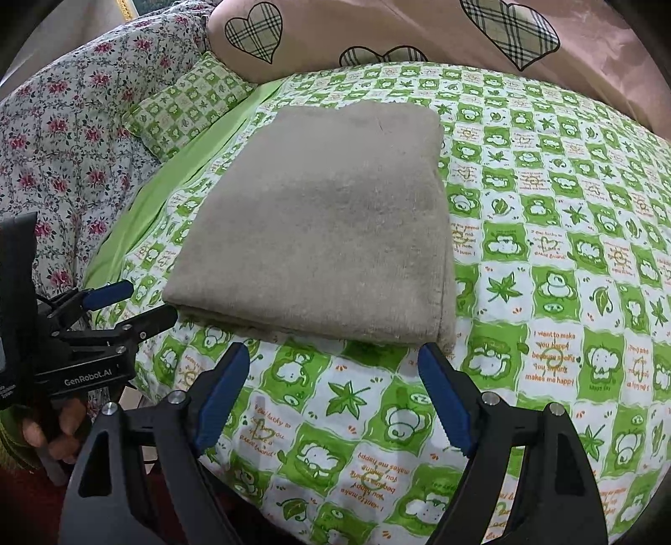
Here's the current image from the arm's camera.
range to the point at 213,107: 535 millimeters
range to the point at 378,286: 147 millimeters
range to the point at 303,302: 156 millimeters
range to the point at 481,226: 191 millimeters
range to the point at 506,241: 173 millimeters
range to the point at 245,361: 110 millimeters
